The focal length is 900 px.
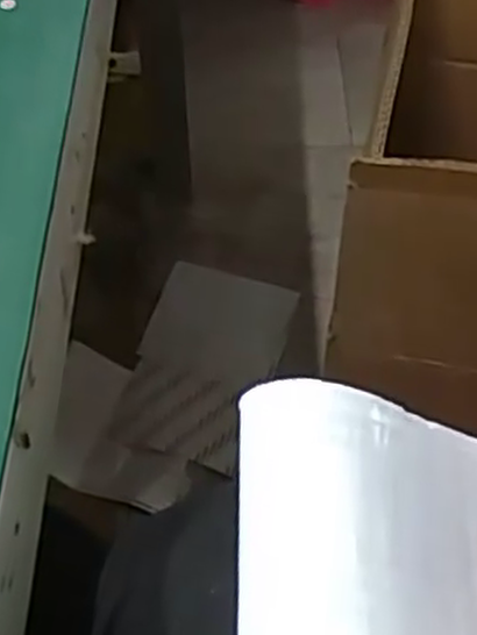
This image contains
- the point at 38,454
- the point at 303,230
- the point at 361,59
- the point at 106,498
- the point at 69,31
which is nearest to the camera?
the point at 38,454

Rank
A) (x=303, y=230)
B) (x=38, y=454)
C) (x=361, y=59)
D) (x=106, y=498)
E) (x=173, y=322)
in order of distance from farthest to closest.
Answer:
(x=361, y=59), (x=303, y=230), (x=173, y=322), (x=106, y=498), (x=38, y=454)

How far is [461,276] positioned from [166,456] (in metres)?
0.53

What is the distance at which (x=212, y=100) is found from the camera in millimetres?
1372

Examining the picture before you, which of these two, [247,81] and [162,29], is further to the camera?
[247,81]

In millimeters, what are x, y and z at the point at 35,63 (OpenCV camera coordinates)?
(-75, -95, 326)

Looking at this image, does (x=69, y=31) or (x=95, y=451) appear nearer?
(x=69, y=31)

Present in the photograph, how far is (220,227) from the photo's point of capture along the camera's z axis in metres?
1.19

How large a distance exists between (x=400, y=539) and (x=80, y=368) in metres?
0.92

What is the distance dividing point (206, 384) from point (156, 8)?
44.6 centimetres

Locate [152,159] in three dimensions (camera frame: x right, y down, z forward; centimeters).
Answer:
(-11.4, -21.1, 118.8)

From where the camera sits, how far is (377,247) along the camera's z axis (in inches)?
22.63

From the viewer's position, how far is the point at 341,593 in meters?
0.19

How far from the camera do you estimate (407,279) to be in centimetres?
59.3

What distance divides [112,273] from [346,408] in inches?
37.40

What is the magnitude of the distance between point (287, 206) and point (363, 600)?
113.7 centimetres

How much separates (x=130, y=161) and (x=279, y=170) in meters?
0.27

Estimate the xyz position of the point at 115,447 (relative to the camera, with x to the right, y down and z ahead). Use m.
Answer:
(-0.143, 0.150, 1.048)

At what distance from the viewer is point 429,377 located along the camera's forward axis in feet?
2.15

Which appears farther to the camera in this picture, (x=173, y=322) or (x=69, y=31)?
(x=173, y=322)

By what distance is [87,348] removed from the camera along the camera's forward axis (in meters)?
1.10

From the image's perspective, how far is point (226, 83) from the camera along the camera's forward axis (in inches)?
55.72

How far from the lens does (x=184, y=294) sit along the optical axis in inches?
45.71
